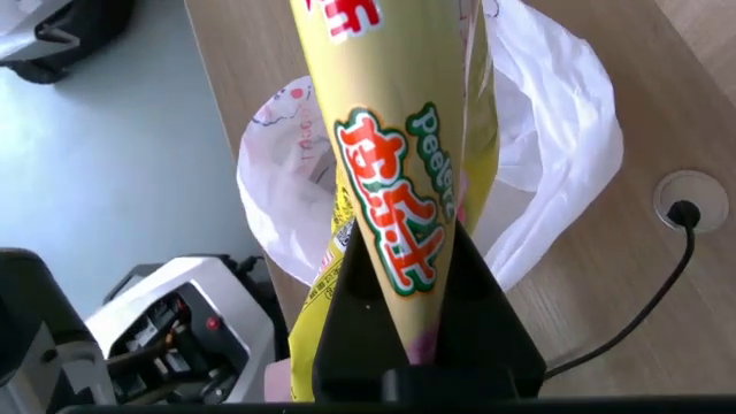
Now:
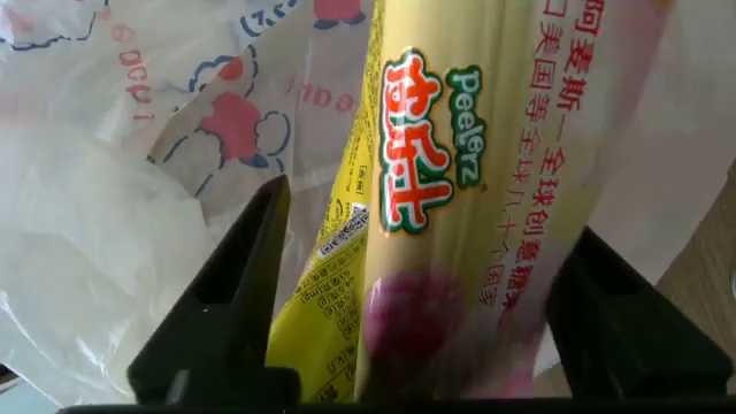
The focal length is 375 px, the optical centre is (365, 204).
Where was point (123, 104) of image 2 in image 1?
[295, 151]
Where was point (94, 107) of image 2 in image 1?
[286, 153]
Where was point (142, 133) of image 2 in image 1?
[305, 166]
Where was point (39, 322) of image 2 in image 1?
[305, 248]
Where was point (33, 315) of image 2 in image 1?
[302, 244]
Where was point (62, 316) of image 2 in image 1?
[314, 244]
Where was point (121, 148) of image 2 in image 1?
[295, 176]
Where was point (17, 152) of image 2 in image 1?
[262, 177]
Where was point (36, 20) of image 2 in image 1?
[273, 111]
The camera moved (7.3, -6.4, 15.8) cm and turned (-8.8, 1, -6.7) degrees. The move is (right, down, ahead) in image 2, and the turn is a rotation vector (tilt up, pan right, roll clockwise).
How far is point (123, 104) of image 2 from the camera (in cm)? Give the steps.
In image 1: (295, 151)
Lens distortion: small
Without the rotation = (295, 151) rotated by (8.8, -1, 6.7) degrees = (296, 82)
Shift in x = 296 - 123 = 173 px
Pixels from centre = 296 - 365 = -69 px
Depth = (focal length · move right - pixels from centre · move ahead) / shift = (375 · 7.3 - (-69) · 15.8) / 173 = (2737.5 - (-1090.2)) / 173 = 3827.7 / 173 = 22.1 cm
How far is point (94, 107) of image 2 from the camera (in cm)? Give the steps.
In image 1: (286, 153)
Lens distortion: small
Without the rotation = (286, 153) rotated by (8.8, -1, 6.7) degrees = (286, 83)
Shift in x = 286 - 94 = 192 px
Pixels from centre = 286 - 365 = -79 px
Depth = (focal length · move right - pixels from centre · move ahead) / shift = (375 · 7.3 - (-79) · 15.8) / 192 = (2737.5 - (-1248.2)) / 192 = 3985.7 / 192 = 20.8 cm
